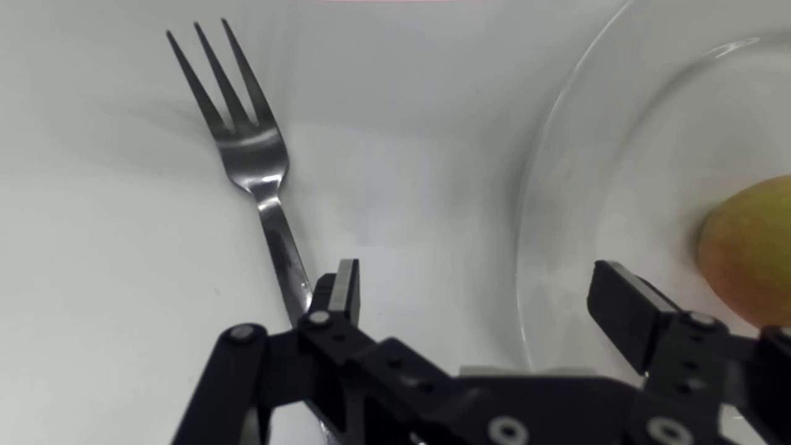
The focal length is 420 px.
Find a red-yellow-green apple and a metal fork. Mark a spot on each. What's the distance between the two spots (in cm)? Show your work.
Red-yellow-green apple: at (751, 250), depth ≈ 16.3 cm
Metal fork: at (253, 154), depth ≈ 16.8 cm
Gap in the image plane ≈ 19.7 cm
Depth gap = 16.8 - 16.3 = 0.5 cm
Total distance = sqrt(gap in the image plane^2 + depth gap^2) = sqrt(19.7^2 + 0.5^2) = 19.7 cm
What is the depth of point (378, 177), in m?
0.178
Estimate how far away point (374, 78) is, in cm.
17.2
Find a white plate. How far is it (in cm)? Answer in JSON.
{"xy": [555, 192], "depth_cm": 18.2}
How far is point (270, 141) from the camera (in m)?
0.168
